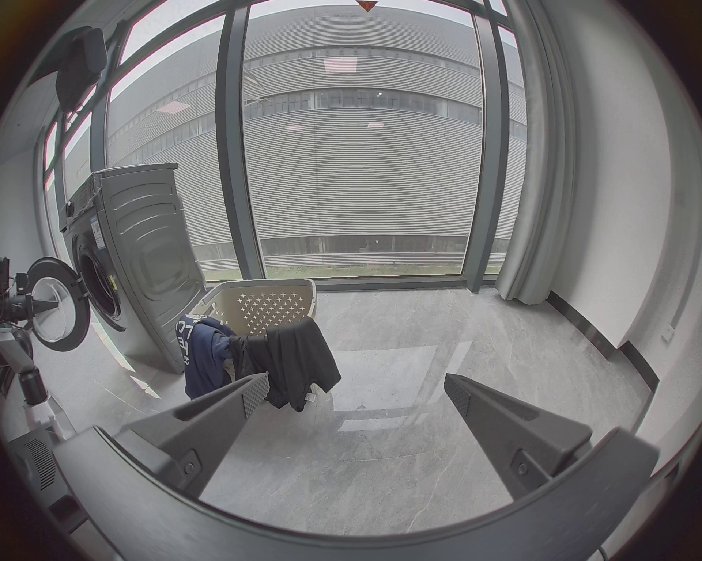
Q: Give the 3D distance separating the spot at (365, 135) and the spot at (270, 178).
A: 23.2 inches.
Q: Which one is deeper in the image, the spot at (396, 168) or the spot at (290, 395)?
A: The spot at (396, 168).
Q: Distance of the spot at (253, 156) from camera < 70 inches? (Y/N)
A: Y.
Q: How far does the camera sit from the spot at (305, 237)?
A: 45.5 inches.
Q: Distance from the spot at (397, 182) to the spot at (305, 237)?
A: 25.3 inches.
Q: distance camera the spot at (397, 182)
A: 39.8 inches.
